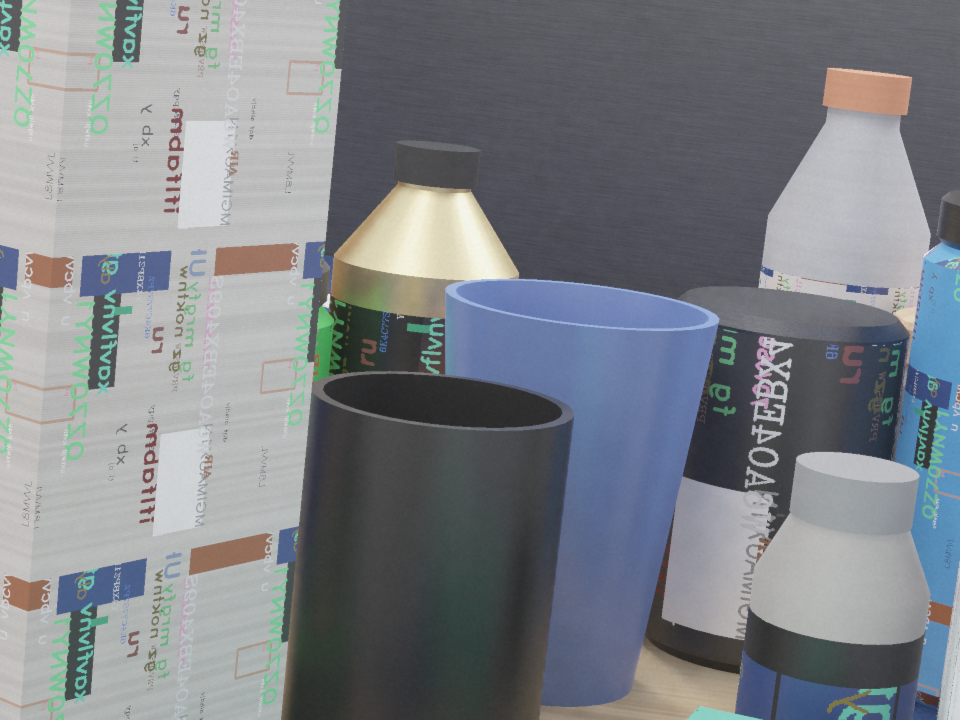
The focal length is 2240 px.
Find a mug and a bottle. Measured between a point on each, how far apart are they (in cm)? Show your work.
Mug: at (425, 549), depth ≈ 53.8 cm
Bottle: at (838, 598), depth ≈ 53.3 cm
Offset across the image ≈ 9.9 cm
Depth offset = 53.8 − 53.3 = 0.5 cm
Straight-line distance = √(offset across the image² + depth offset²) = √(9.9² + 0.5²) = 9.9 cm
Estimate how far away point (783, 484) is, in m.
0.668
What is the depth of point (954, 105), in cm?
133.0
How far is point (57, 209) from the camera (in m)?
0.371
